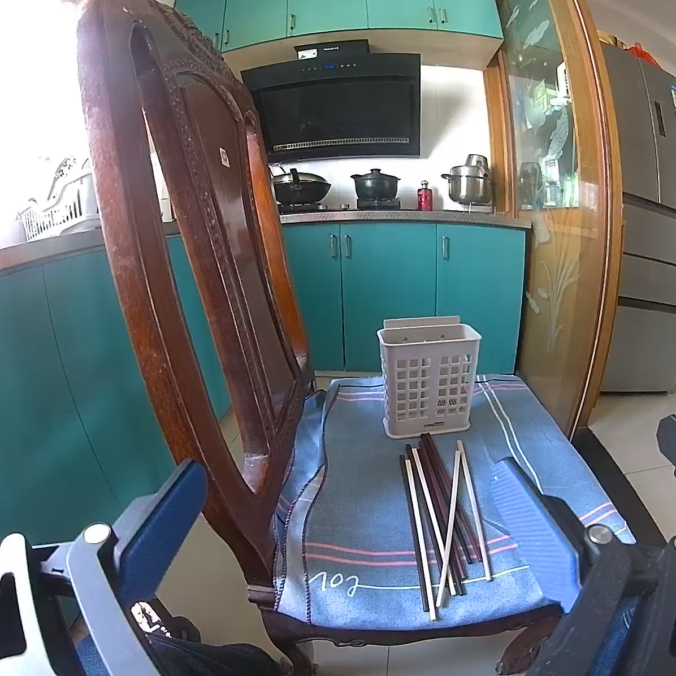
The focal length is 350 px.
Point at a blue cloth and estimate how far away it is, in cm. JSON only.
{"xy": [345, 559], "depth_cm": 31.6}
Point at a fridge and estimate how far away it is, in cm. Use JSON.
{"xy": [637, 328], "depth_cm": 125.3}
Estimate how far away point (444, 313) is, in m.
1.54
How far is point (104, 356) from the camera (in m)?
0.64
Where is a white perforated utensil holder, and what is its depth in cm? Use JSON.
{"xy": [429, 358], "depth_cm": 47.8}
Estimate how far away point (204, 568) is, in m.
0.72
